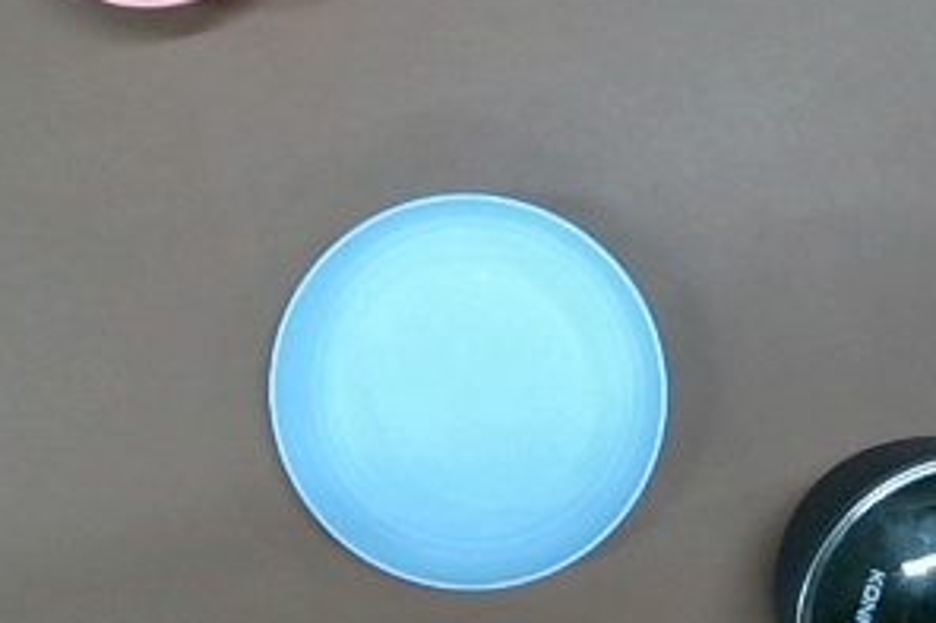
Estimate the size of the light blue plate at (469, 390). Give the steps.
Real size ≈ 20.0 cm
Edges: (270, 392), (668, 392)
Size in the image = 668 − 270 = 398 px
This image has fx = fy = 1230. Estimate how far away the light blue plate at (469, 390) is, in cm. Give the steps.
Distance from the camera = focal length × real size / size in the image = 1230 × 20.0 / 398 = 61.8 cm
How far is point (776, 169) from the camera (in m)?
0.63
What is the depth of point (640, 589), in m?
0.65
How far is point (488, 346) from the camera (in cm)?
62.9
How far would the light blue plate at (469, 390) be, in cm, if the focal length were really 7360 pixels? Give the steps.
Distance from the camera = focal length × real size / size in the image = 7360 × 20.0 / 398 = 369.8 cm
